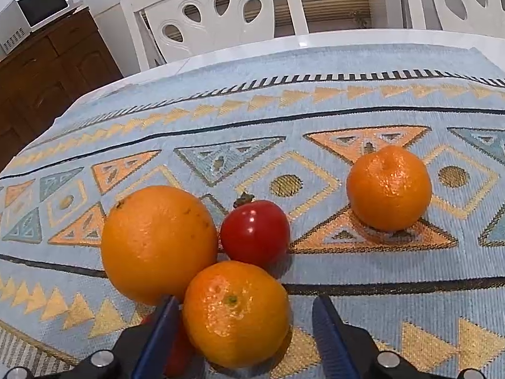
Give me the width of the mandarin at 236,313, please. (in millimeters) Edge to edge, the mandarin at 236,313 spans 44 millimeters.
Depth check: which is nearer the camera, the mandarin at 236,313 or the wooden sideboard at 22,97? Looking at the mandarin at 236,313 and the wooden sideboard at 22,97, what sits nearer the lens is the mandarin.
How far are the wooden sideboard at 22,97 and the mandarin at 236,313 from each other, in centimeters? The distance from the wooden sideboard at 22,97 to the mandarin at 236,313 is 150.1 centimeters.
